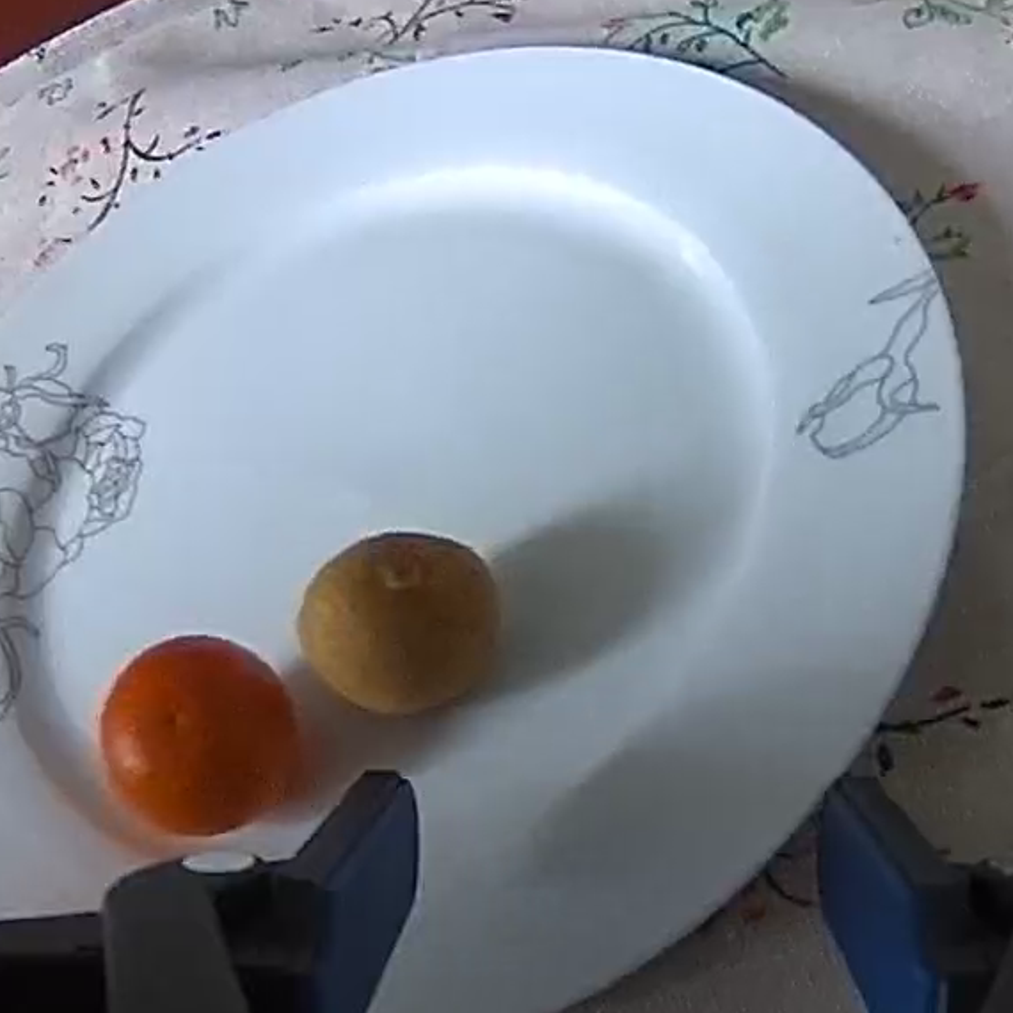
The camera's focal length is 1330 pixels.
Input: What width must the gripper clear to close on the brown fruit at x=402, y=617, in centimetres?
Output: 3.0 cm
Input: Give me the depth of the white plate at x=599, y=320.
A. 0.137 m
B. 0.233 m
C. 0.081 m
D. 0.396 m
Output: B.
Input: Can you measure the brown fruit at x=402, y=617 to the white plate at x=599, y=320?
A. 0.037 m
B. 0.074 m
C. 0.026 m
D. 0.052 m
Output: B.
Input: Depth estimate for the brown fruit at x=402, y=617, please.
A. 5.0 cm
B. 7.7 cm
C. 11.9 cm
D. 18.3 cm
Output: D.
